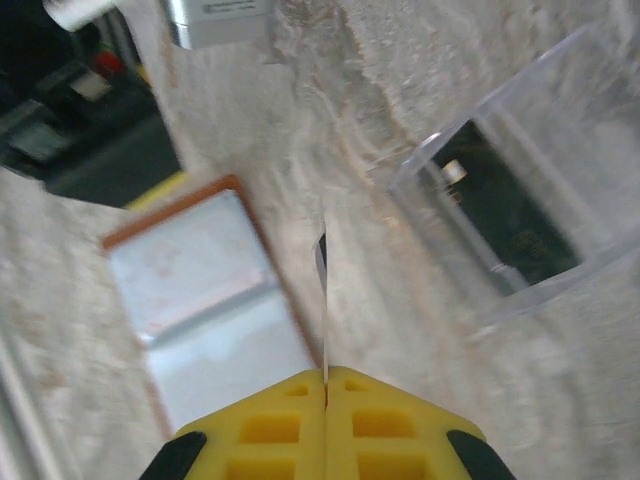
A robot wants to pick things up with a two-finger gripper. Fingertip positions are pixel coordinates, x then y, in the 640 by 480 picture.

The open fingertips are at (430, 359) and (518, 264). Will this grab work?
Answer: No

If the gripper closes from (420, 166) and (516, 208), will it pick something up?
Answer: No

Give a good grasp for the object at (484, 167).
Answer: [[429, 254], [537, 176]]

